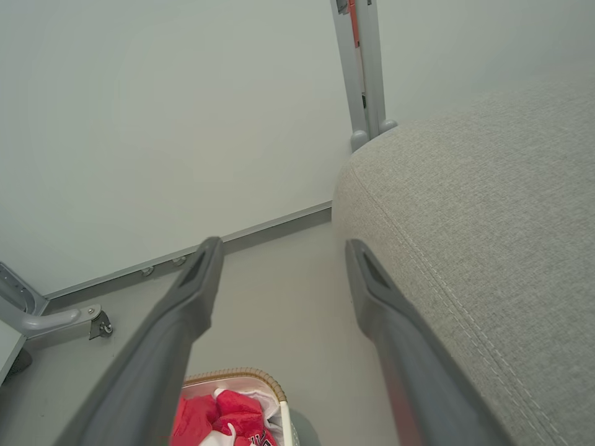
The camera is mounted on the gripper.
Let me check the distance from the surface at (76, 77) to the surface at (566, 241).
about 75.9 cm
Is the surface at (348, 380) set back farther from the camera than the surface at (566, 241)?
yes
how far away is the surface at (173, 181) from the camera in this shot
about 70.4 cm
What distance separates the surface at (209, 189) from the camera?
about 73.3 cm
